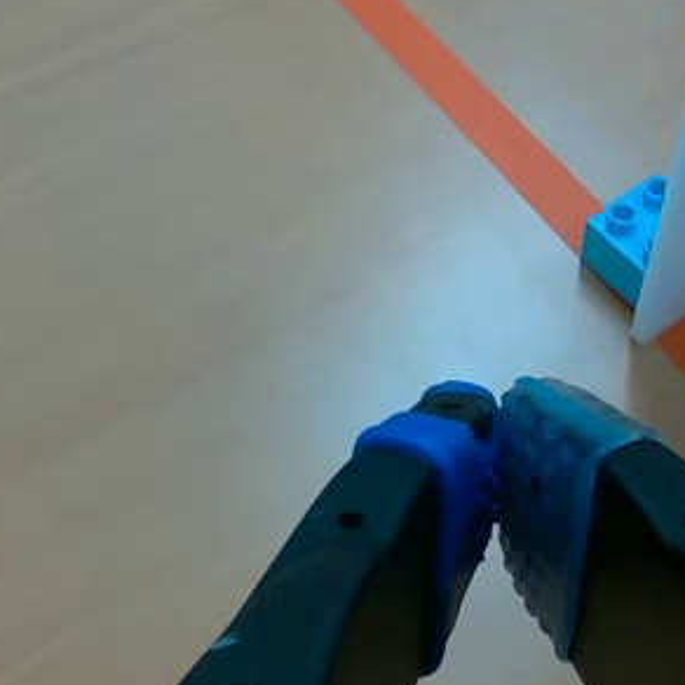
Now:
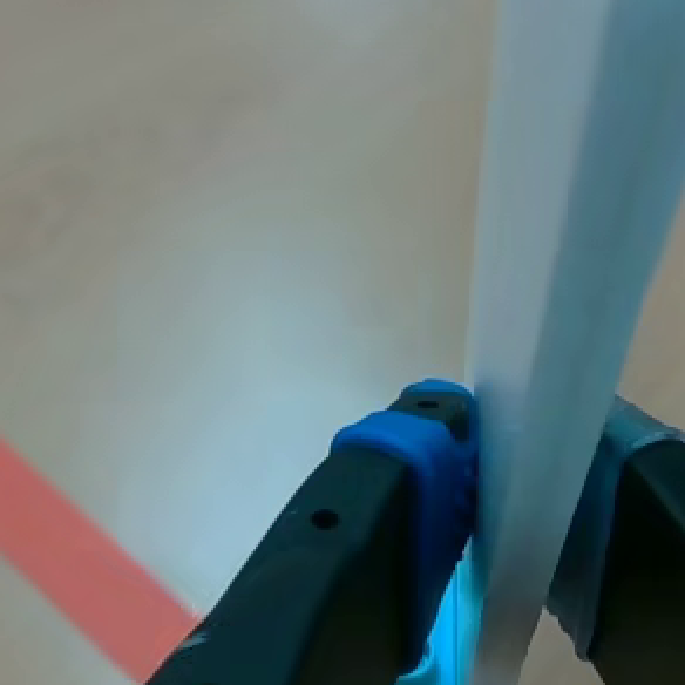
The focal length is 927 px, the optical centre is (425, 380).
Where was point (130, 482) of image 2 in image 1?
[524, 67]
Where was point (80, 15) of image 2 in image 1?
out of view
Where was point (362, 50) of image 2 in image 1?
out of view
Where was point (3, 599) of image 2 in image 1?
[432, 121]
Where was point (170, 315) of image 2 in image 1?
out of view
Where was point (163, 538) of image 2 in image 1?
[544, 106]
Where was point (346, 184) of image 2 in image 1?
out of view
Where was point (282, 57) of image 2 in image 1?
out of view
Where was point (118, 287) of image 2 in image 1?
out of view
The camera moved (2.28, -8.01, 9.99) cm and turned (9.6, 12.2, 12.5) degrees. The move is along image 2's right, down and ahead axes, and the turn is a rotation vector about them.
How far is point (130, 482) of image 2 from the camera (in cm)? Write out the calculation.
Match in image 1: (524, 67)
Lens distortion: small
Without the rotation = (524, 67) rotated by (-9.6, -12.2, -12.5) degrees = (276, 238)
Parallax in y = 238 − 482 = -244 px
Pixels from centre = 238 − 380 = -142 px
Depth = (focal length × move down − pixels from centre × move ahead) / parallax = (927 × (-8.01) − (-142) × 9.99) / (-244) = (-7425.27 − (-1418.58)) / (-244) = -6006.69 / (-244) = 24.6 cm
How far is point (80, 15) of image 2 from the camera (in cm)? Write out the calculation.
Match in image 1: out of view, so can't triangulate
Depth ≈ 37.0 cm
